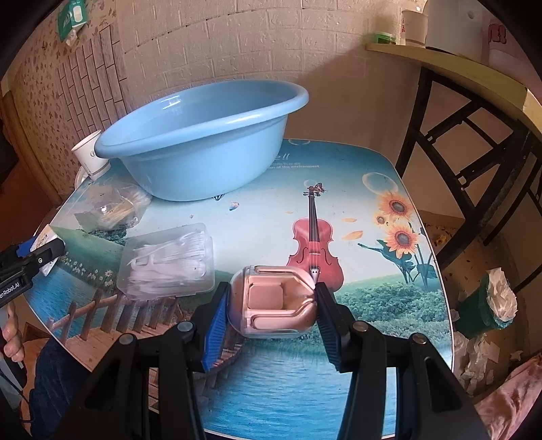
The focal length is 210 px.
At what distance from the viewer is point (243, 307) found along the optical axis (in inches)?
3.91

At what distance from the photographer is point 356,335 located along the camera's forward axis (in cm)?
6.8

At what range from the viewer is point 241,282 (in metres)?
0.107

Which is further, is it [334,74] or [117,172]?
[334,74]

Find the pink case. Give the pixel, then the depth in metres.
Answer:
[274,308], 0.101 metres

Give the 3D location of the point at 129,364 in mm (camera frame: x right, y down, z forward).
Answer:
(-49, 45, 48)

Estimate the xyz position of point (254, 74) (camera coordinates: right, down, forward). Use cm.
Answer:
(-5.7, -52.4, 53.8)

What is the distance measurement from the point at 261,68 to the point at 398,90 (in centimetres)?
46.5

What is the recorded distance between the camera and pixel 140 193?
202 mm

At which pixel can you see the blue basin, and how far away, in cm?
[203,146], 14.9 cm

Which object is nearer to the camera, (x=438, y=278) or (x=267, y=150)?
(x=438, y=278)

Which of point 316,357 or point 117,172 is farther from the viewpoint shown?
point 117,172

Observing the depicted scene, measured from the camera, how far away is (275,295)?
0.345 ft

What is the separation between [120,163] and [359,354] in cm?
46.2

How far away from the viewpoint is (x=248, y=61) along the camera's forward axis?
0.501m

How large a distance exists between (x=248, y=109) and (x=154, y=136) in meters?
0.217

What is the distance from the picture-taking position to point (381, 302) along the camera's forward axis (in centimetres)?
13.7

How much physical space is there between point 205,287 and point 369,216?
0.550 feet

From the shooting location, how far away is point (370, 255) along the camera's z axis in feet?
0.543
